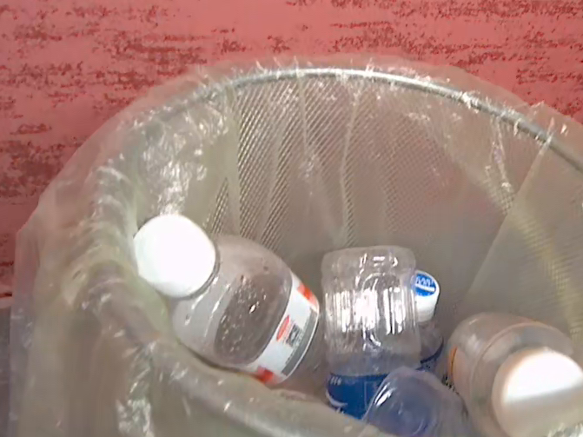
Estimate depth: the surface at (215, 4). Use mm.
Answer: 510 mm
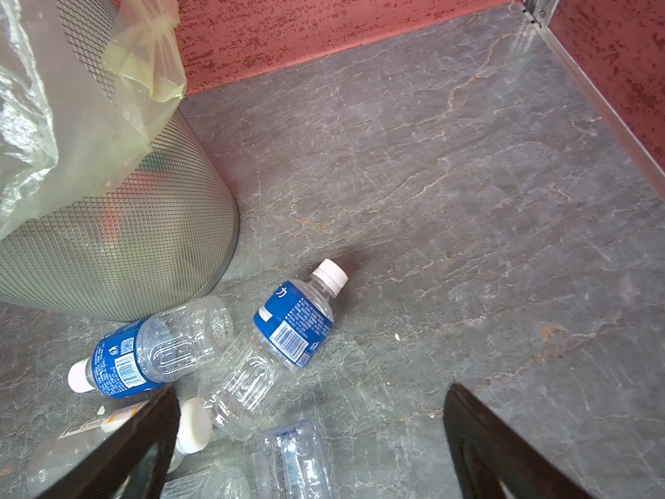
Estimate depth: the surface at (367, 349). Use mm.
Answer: 280 mm
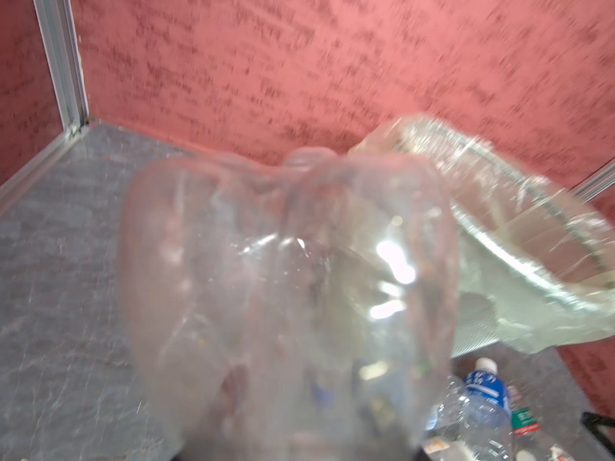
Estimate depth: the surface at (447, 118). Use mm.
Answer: 560 mm
